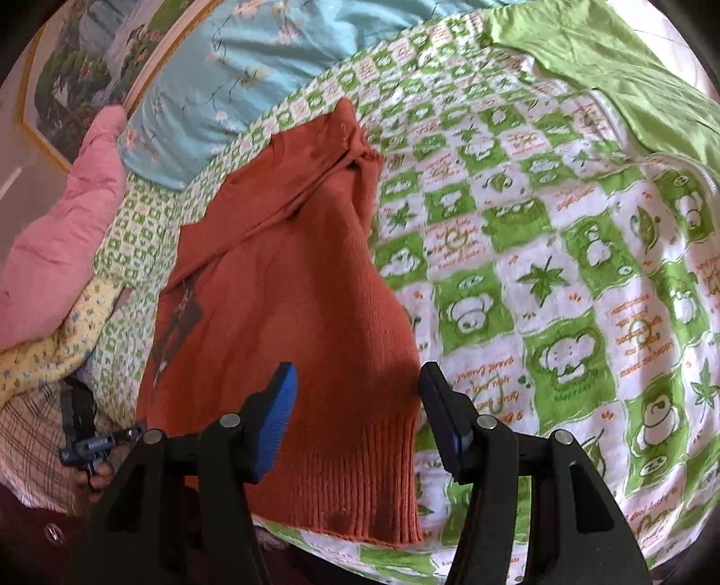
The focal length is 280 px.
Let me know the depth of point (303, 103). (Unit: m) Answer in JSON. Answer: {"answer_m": 0.451}
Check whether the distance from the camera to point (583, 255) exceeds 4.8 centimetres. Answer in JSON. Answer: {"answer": true}
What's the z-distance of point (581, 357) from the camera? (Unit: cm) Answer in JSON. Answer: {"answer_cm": 9.0}
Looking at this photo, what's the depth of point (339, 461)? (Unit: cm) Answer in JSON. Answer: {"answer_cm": 12.1}
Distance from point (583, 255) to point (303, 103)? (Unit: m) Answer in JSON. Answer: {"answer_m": 0.553}
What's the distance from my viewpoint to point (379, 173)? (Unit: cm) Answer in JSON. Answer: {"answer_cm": 25.7}
